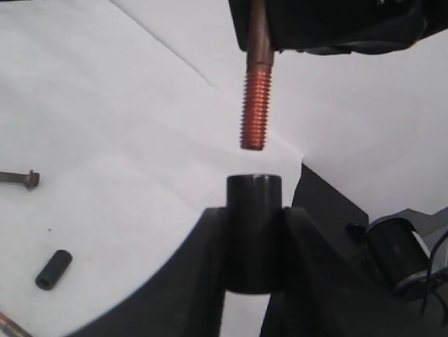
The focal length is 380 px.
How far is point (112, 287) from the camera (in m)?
0.374
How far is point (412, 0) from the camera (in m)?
0.141
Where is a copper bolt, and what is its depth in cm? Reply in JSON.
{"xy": [259, 49], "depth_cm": 14.5}
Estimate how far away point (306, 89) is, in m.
0.761
